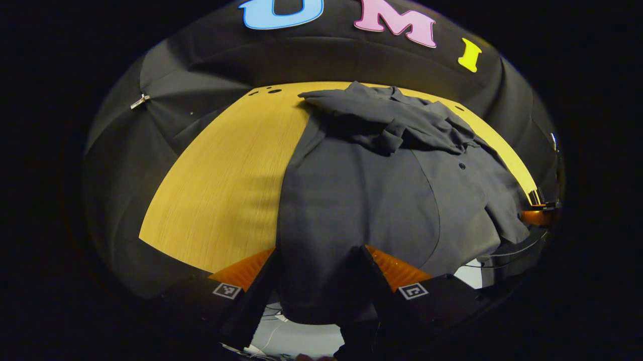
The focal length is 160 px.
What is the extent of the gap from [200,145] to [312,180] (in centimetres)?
30.2

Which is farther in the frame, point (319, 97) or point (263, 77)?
point (263, 77)

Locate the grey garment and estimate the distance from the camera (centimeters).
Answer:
[361, 200], 18.2 centimeters

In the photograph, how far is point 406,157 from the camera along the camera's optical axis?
22.7 cm

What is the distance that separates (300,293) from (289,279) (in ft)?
0.07

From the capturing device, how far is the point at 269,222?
0.551 feet

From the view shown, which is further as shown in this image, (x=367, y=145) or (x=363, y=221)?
(x=367, y=145)

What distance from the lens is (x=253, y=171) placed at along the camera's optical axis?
22.3cm

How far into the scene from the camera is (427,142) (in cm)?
21.2

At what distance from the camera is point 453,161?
8.41 inches

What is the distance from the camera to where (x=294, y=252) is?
143 millimetres

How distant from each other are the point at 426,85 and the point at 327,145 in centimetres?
73.2

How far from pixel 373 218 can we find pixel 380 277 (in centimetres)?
8.7

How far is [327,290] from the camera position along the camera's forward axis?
117 mm

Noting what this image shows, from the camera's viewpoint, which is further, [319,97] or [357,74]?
[357,74]

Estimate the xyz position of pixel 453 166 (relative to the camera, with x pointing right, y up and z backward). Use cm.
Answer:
(22.9, 3.6, -20.7)

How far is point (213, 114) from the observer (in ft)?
1.83

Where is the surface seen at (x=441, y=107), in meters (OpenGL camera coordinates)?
(0.394, 0.287, -0.352)
